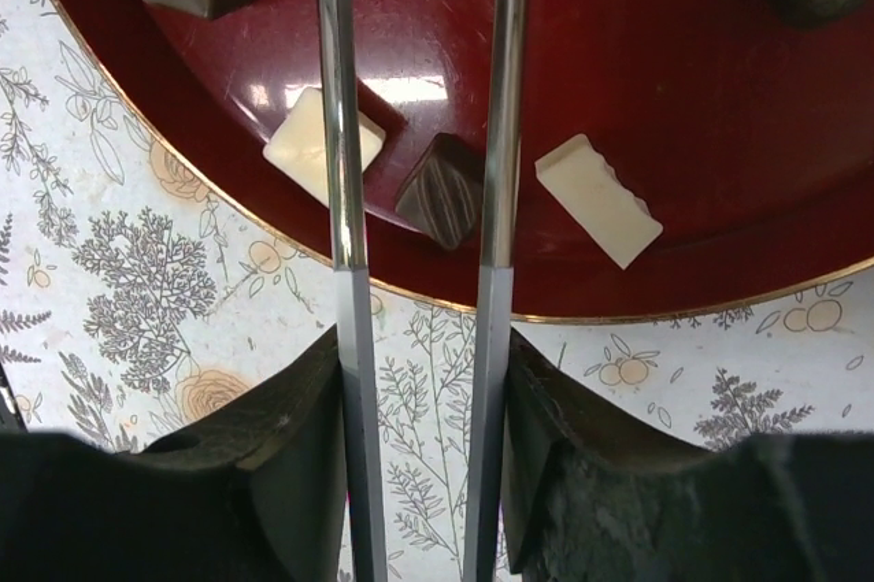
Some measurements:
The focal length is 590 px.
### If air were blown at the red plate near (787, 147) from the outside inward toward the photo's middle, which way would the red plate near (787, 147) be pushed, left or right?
left

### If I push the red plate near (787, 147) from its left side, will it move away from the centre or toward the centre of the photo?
away from the centre

